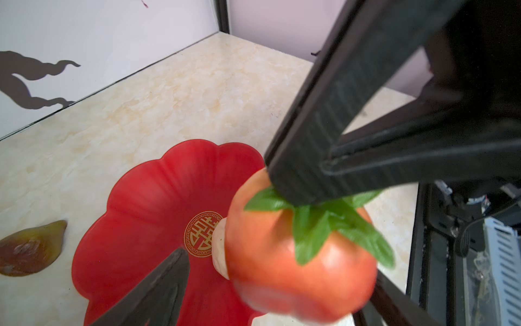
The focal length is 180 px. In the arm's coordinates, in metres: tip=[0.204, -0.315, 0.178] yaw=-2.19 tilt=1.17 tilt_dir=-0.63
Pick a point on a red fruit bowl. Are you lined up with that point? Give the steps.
Red fruit bowl: pixel (141, 211)
Spot straight below the gripper: (262, 259)
Gap right in the image ≈ -0.169 m
Gap up in the image ≈ 0.087 m
Image right, in the arm's axes = (cos(yaw), sin(yaw)) = (cos(-2.19), sin(-2.19)) = (-0.580, -0.814)
Image up, in the arm's axes = (-sin(yaw), cos(yaw)) = (0.814, -0.580)
Move = gap right · image right + gap up · image up = -0.169 · (-0.580, -0.814) + 0.087 · (0.814, -0.580) = (0.169, 0.087) m
Target = tip + move = (0.204, -0.315) + (0.169, 0.087) = (0.373, -0.228) m
Distance to move = √(0.169² + 0.087²) = 0.190 m
Lined up (within 0.02 m)? 0.190 ≥ 0.02, so no
